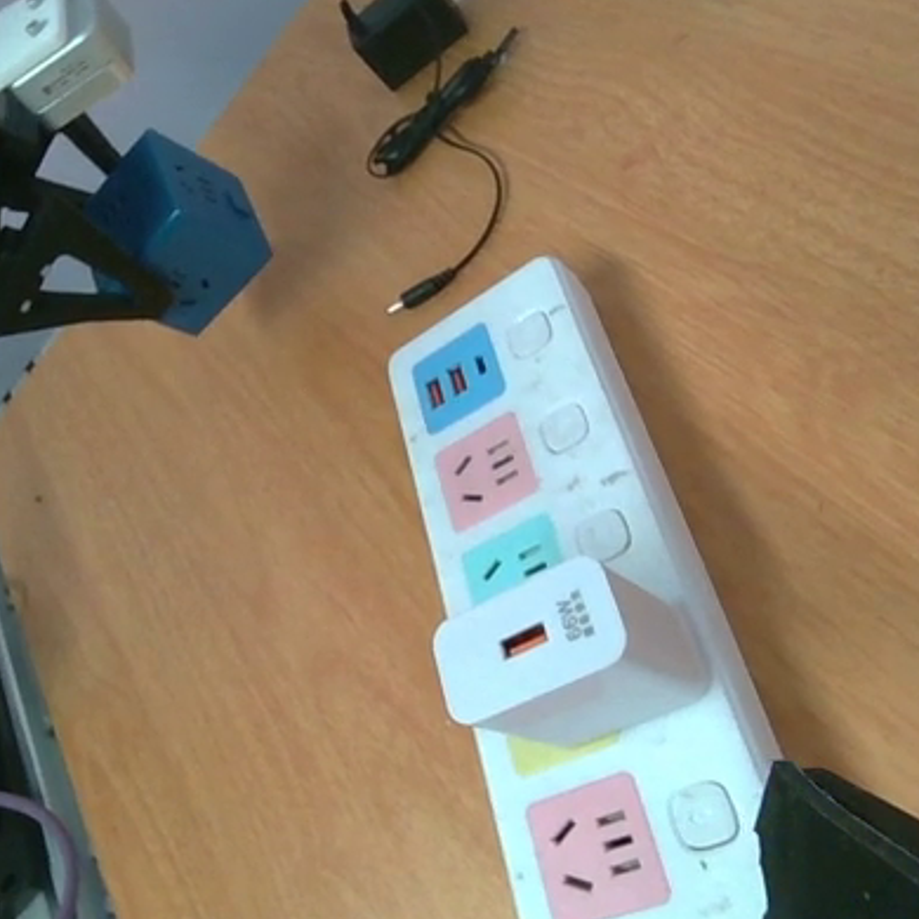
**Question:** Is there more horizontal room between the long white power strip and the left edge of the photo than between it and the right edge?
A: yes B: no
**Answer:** A

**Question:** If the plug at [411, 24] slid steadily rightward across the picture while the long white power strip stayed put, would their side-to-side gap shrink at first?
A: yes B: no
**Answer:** A

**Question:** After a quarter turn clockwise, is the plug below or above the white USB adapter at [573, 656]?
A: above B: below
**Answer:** A

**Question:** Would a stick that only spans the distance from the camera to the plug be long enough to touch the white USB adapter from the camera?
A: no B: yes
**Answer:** B

